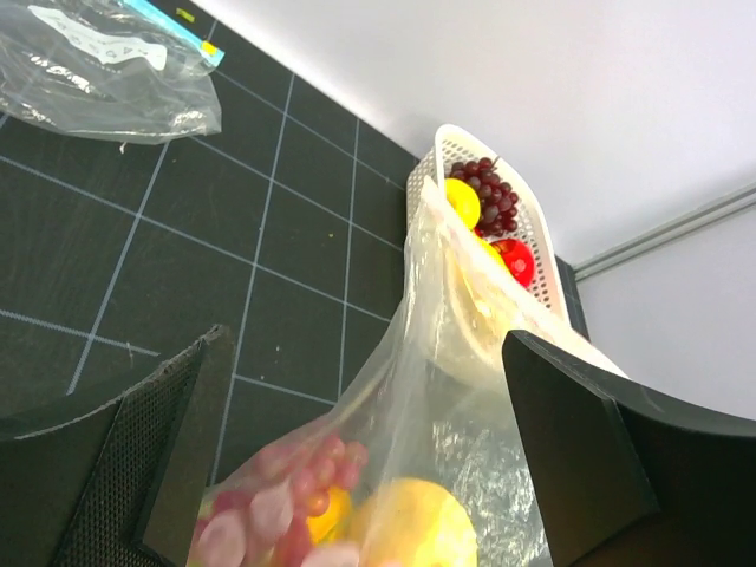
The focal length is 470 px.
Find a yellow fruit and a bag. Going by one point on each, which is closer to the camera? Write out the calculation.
Yellow fruit: pixel (463, 200), depth ≈ 58.3 cm
Bag: pixel (92, 70), depth ≈ 37.7 cm
Depths: 37.7 < 58.3
Closer: bag
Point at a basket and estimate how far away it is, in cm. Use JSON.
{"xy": [455, 144], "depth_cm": 62.8}
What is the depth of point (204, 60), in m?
0.470
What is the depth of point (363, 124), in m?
0.645
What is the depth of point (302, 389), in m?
0.405
